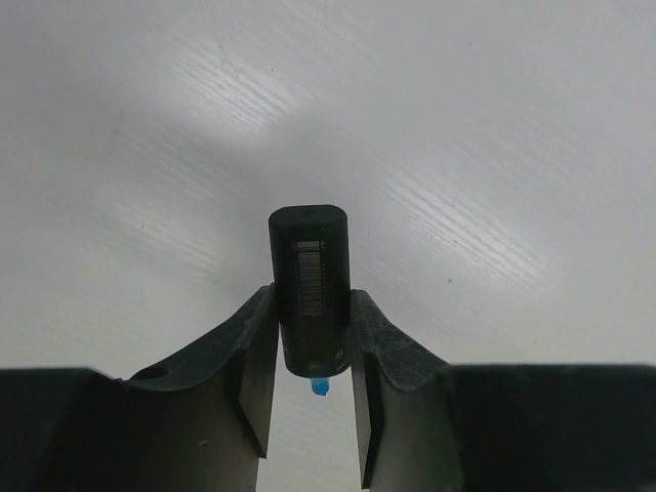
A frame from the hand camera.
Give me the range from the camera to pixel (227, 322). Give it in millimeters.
Maybe 107 millimeters.

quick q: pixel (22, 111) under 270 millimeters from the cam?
Yes.

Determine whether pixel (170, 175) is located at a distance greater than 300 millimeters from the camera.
No.

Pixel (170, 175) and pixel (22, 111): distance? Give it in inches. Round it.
That's roughly 3 inches.

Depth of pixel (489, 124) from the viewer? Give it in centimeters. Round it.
Estimated at 21 centimeters.

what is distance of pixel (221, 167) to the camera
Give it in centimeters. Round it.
Somewhere near 20 centimeters.

